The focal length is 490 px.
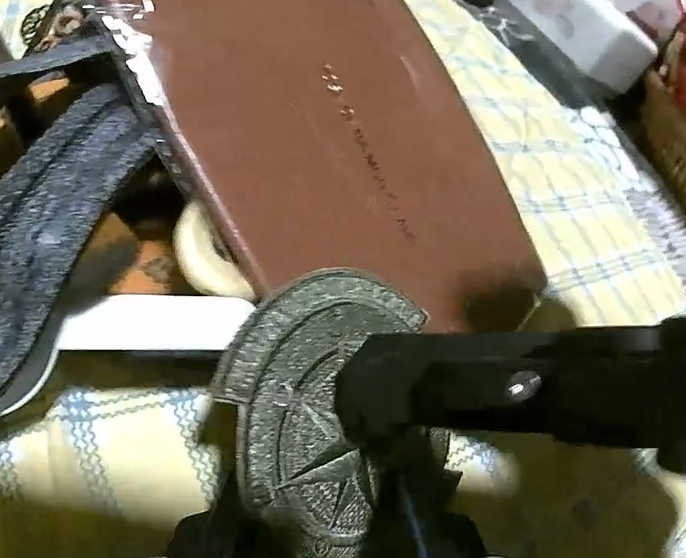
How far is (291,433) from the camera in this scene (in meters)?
0.109

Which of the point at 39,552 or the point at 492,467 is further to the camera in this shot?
the point at 492,467

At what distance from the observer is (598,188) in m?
0.316

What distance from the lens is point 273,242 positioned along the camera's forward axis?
0.416 feet

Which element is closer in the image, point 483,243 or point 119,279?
point 119,279

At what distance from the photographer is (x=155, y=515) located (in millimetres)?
110

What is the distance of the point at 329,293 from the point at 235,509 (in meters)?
0.058

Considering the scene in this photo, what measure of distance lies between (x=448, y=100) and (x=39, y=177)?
0.519 feet

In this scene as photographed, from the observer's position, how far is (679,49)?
1.327 ft

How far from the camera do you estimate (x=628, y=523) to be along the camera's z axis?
0.167 meters

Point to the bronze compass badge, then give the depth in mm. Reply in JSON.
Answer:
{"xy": [308, 425], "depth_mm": 112}

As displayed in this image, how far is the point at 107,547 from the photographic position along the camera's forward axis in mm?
100

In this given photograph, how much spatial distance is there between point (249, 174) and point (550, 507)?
0.501 feet

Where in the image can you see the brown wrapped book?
(328, 121)

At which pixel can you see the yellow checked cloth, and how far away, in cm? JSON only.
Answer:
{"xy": [71, 489], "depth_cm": 10.4}

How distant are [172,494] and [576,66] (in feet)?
1.679

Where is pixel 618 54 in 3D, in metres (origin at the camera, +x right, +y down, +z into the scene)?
(0.279, -0.240, 0.416)

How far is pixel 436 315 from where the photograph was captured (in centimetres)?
15.7

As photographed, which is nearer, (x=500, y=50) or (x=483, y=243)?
(x=483, y=243)

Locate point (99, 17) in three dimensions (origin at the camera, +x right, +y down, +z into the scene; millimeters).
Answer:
(-64, -74, 111)
